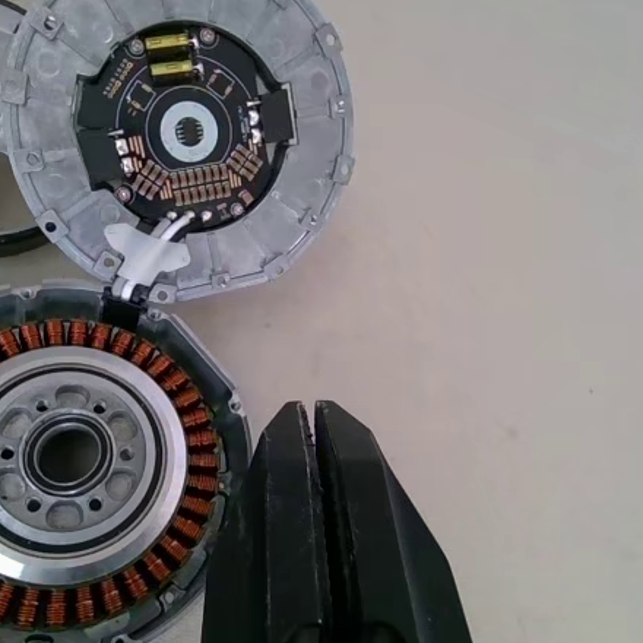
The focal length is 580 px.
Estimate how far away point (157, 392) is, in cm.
15.3
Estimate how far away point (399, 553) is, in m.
0.066
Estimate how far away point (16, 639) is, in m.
0.129
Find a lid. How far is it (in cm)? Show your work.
Position in the image: (180, 117)
Opposite edges: (8, 144), (351, 144)
Size in pixels = 351 − 8 = 343 px
Actual size ≈ 9.2 cm
Depth = focal length × actual size / size in pixels = 580 × 9.2 / 343 = 15.6 cm
